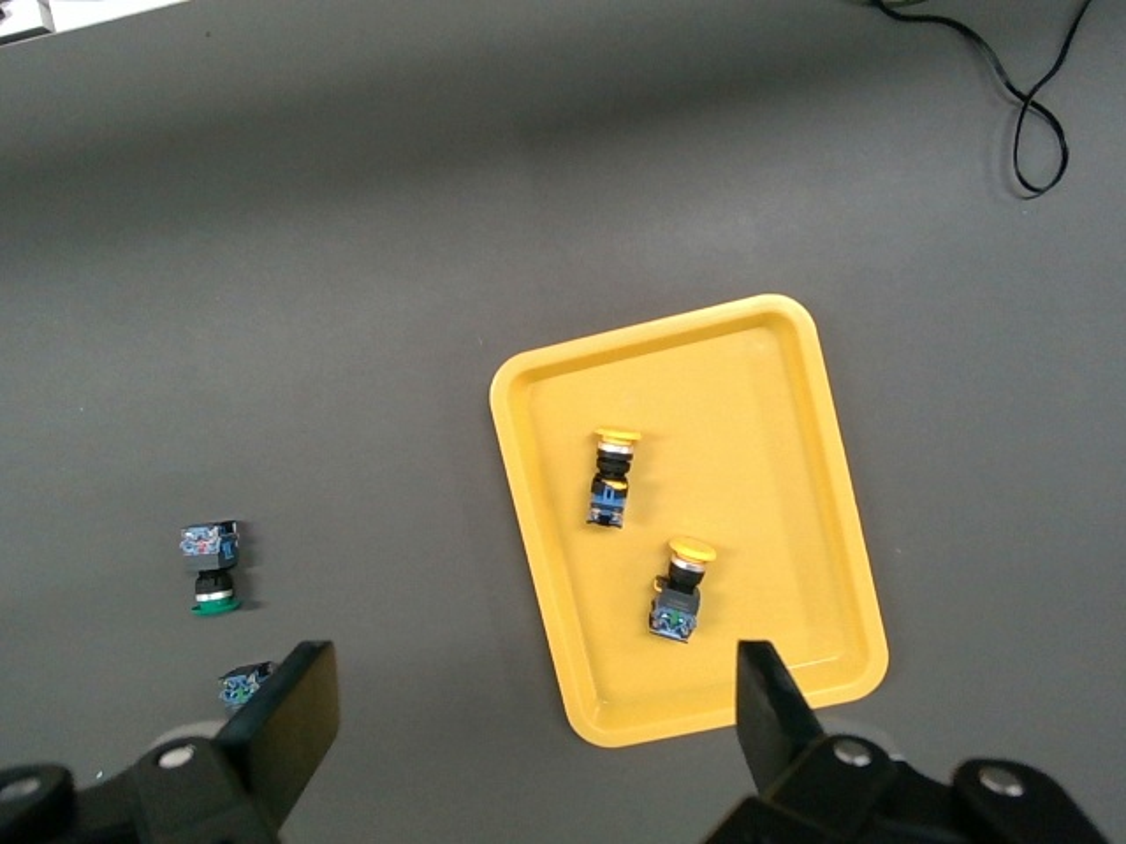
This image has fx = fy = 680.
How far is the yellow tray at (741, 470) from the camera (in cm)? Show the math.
True size ≈ 26.4 cm
Edges: (530, 563), (850, 487)
Size in the image = sqrt((850 - 530)^2 + (563 - 487)^2) = 329 px
Distance from the camera = focal length * true size / size in the image = 680 * 26.4 / 329 = 54.6 cm
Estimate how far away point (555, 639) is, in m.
0.57
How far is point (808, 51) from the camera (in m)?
0.55
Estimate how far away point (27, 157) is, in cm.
61.7
